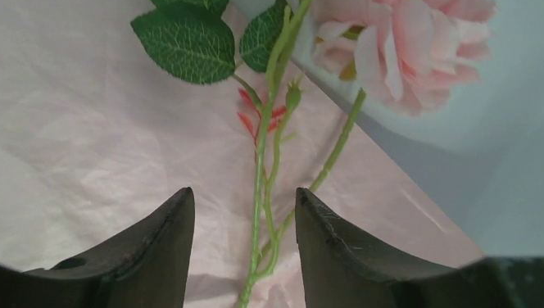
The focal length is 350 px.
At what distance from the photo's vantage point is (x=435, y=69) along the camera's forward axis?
0.131m

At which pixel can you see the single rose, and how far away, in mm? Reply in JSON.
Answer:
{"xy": [406, 29], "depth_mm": 129}

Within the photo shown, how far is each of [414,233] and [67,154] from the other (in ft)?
0.652

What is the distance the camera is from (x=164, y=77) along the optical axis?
0.150 meters

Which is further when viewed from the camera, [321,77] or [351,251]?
[321,77]

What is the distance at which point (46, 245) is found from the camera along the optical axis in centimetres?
16.0

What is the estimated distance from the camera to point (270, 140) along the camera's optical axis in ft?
0.579

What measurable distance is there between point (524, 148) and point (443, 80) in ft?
0.534

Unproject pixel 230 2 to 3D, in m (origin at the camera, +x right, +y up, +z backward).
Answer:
(-0.018, 0.064, -0.148)

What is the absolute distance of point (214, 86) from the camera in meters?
0.159

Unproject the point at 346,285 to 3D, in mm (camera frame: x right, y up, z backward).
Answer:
(15, -27, -73)

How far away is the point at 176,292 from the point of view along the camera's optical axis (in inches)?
4.26

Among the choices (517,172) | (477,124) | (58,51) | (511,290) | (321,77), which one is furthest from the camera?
(517,172)

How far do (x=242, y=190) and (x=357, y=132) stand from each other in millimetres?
69

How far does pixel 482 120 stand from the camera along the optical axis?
0.228 metres

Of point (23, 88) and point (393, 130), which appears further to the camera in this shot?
point (393, 130)

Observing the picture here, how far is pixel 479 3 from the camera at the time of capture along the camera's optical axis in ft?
0.436

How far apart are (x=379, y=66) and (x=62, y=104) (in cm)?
12.7
